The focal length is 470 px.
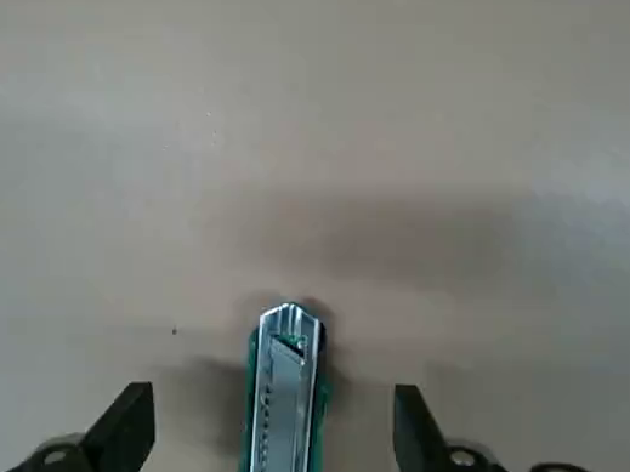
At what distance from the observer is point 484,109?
16.7cm

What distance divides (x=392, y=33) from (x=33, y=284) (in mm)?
163

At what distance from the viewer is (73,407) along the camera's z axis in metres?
0.180

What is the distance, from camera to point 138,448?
0.128 meters

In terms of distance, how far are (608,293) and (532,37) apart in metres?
0.094

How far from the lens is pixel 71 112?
0.171m

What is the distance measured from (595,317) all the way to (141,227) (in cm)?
16.9

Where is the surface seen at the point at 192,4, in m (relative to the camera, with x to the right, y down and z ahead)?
(-0.044, -0.082, 0.167)

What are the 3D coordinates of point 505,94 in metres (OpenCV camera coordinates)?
(0.066, -0.049, 0.166)

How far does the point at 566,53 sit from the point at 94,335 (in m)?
0.199

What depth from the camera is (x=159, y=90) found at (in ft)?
0.556

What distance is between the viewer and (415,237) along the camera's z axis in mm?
171

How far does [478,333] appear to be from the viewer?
173 millimetres

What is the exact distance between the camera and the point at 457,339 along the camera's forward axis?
0.174 metres

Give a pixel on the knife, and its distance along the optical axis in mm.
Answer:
(289, 414), 164 mm
